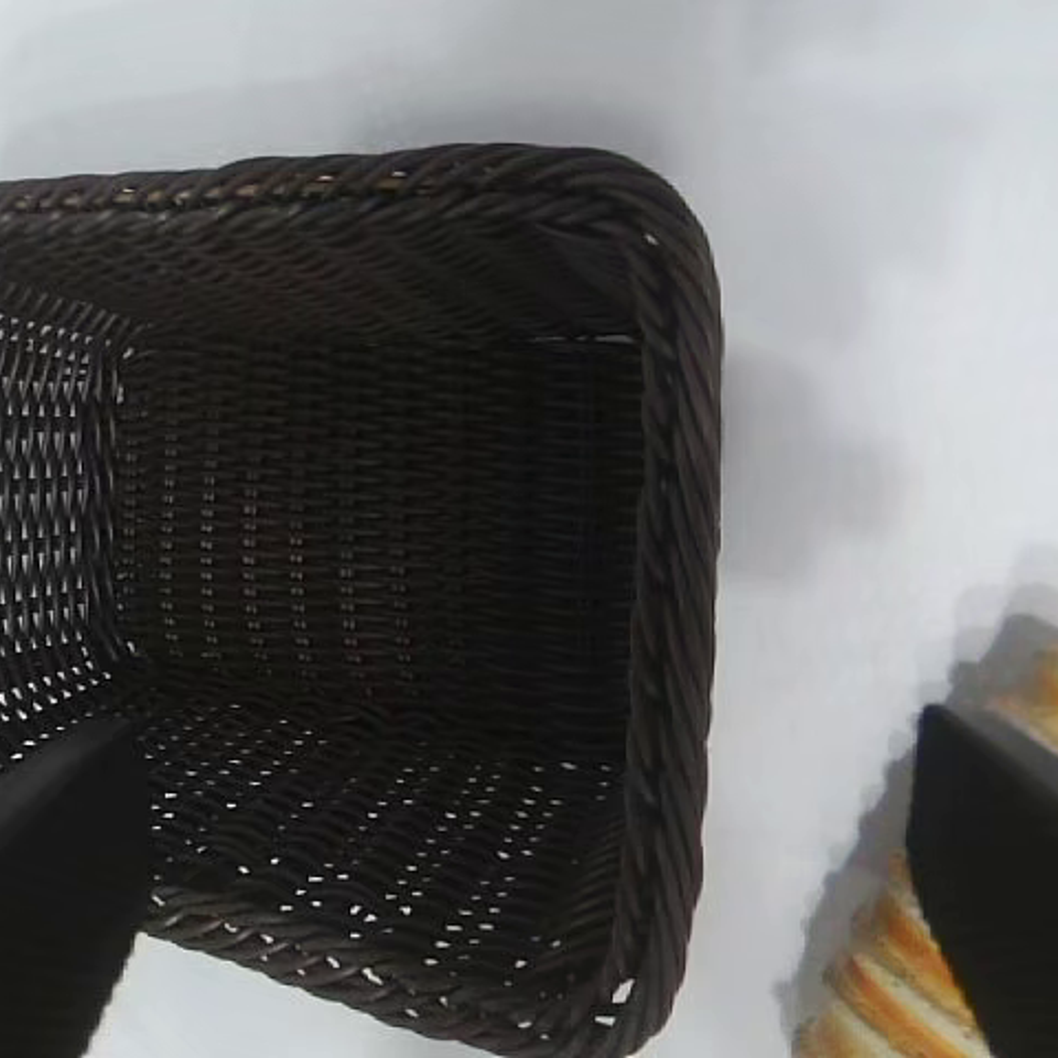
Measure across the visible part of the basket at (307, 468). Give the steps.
Actual size: about 20.0 cm
Edge pixels: (261, 970), (271, 158)
Apparent size = sqrt((271 - 261)^2 + (970 - 158)^2) = 812 px
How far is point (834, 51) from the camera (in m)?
0.338
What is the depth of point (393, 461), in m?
0.387
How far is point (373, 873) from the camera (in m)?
0.305
